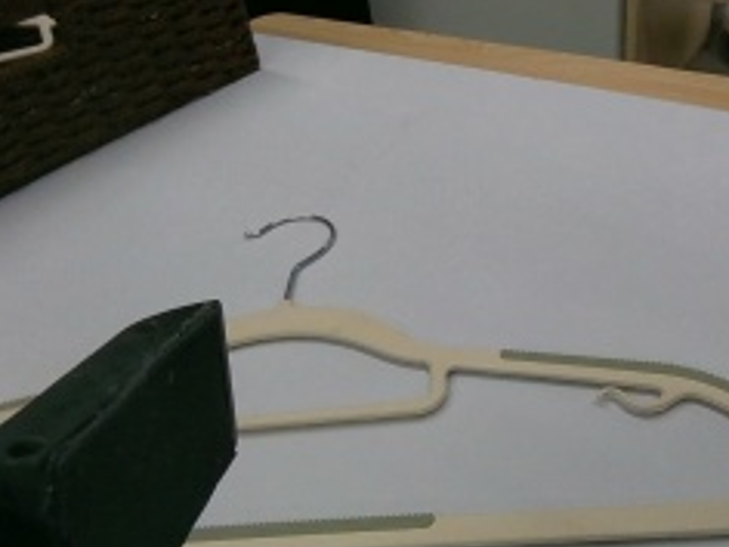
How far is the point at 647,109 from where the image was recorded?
413 millimetres

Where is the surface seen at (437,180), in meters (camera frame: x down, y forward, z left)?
(-0.054, 0.393, -0.043)

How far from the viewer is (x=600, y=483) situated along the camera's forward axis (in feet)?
0.709

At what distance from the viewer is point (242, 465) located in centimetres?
25.9

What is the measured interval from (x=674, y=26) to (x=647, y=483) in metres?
1.705

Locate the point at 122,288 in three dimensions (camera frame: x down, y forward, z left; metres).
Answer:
(0.008, 0.369, 0.122)

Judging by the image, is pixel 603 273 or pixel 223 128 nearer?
pixel 603 273

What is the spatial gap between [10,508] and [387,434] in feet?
0.648

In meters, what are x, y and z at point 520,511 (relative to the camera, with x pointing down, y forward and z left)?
(0.078, 0.214, -0.051)

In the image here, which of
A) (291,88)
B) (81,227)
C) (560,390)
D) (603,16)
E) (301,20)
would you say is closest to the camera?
(560,390)

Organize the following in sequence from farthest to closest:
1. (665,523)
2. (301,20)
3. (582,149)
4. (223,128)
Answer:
1. (301,20)
2. (223,128)
3. (582,149)
4. (665,523)

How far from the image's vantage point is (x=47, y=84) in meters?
0.470

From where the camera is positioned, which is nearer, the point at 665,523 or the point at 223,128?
the point at 665,523

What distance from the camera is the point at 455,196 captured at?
1.237 feet

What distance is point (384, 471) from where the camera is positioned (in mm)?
242

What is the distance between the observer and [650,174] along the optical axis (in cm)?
35.4

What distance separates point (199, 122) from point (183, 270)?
0.612 feet

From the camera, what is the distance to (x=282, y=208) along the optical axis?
401mm

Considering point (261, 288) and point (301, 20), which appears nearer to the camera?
point (261, 288)

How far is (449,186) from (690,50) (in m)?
1.705

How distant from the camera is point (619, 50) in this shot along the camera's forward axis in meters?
1.460

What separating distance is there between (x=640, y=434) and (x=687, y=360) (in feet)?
0.139

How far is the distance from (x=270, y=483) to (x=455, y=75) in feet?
1.179
